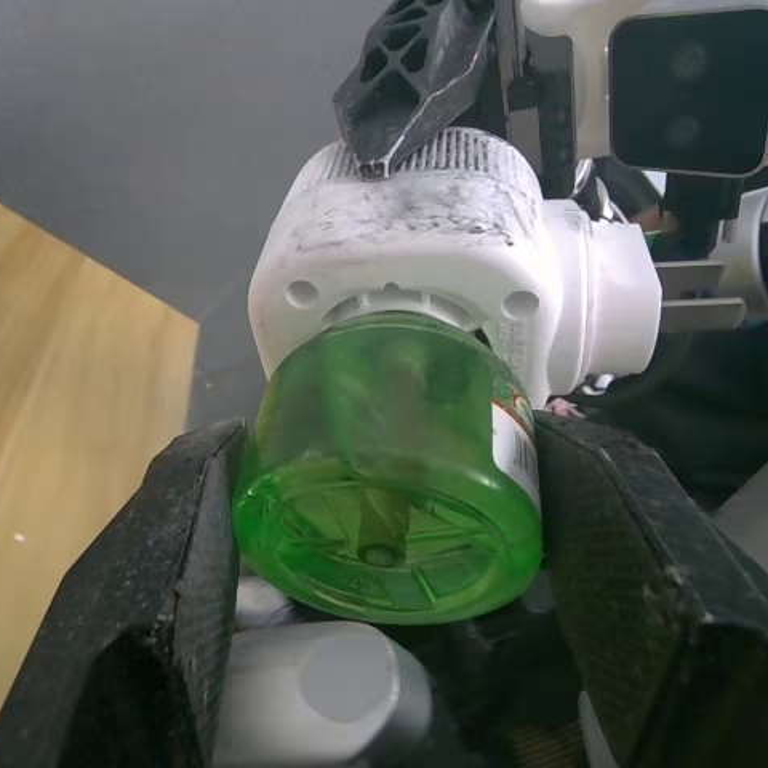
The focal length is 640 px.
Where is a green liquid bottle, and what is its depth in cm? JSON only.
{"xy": [389, 508], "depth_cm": 8.1}
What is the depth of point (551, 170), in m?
0.165
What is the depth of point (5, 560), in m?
0.284
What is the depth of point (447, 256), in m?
0.099
